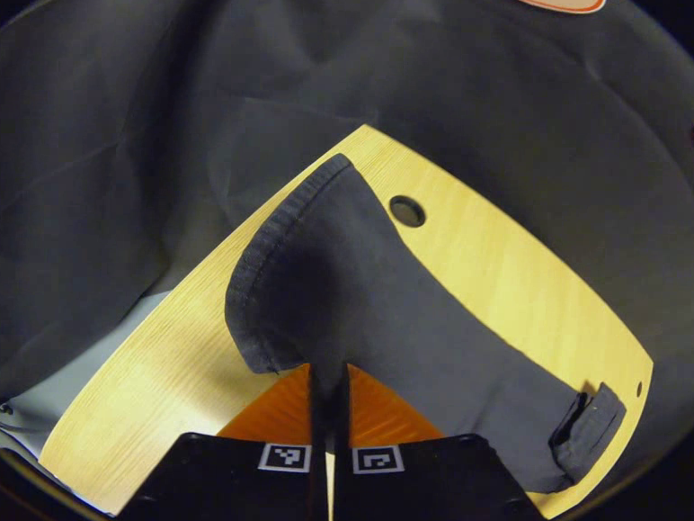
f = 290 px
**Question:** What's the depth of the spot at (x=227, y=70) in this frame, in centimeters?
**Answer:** 33.1 centimeters

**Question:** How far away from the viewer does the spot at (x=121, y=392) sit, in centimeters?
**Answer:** 11.9 centimeters

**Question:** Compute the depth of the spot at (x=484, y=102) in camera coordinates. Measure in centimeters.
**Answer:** 30.6 centimeters

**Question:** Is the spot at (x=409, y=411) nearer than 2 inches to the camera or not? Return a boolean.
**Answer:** false

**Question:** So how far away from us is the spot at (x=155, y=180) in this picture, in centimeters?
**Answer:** 43.5 centimeters

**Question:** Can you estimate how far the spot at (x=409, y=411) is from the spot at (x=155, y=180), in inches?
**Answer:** 22.2 inches

